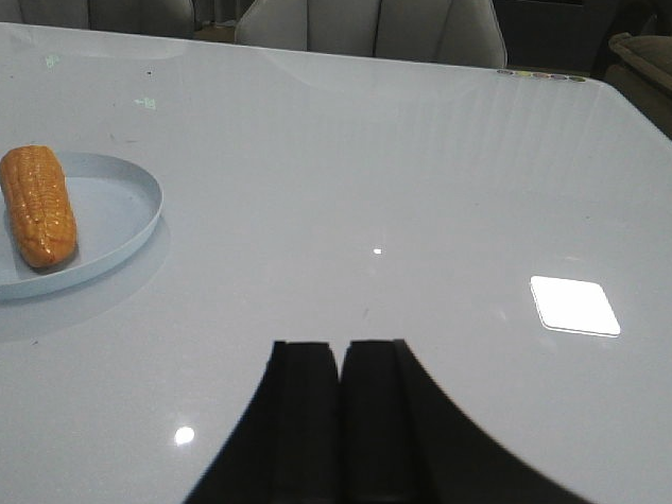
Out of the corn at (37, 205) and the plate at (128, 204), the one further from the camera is the plate.
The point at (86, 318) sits 327 millimeters from the camera.
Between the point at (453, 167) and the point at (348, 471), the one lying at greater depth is the point at (453, 167).
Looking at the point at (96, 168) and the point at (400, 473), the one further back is the point at (96, 168).
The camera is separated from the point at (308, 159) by 527 millimeters.
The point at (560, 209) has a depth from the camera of 483 millimeters.
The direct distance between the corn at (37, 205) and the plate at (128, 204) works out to 86 millimeters.
